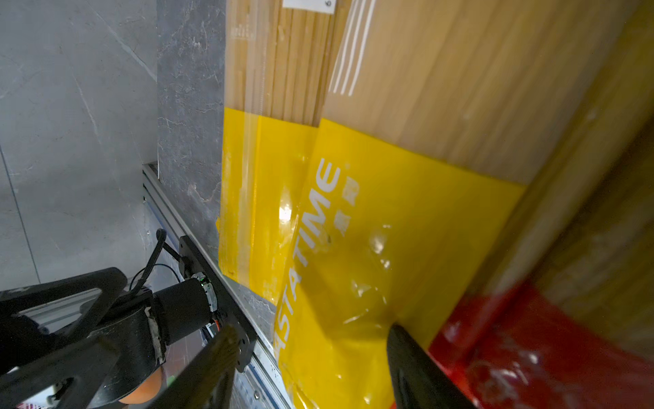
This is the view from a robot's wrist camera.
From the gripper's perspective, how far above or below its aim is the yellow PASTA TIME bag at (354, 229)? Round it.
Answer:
I'd say 4 cm up.
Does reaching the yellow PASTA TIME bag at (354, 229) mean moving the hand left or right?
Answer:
Looks like right.
